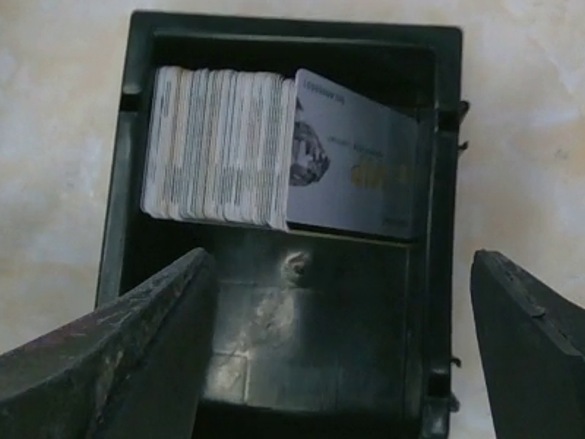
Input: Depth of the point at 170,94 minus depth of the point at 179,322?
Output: The point at 170,94 is 110mm farther back.
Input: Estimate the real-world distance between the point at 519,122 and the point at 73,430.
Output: Straight line: 256mm.
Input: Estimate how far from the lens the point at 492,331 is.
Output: I'd say 127mm.
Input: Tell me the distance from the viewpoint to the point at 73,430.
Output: 79mm or so.
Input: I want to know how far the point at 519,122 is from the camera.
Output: Estimated at 286mm.
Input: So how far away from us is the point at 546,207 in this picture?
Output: About 282mm from the camera.
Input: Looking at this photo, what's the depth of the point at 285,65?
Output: Its depth is about 230mm.
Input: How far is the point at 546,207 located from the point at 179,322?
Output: 214mm or so.
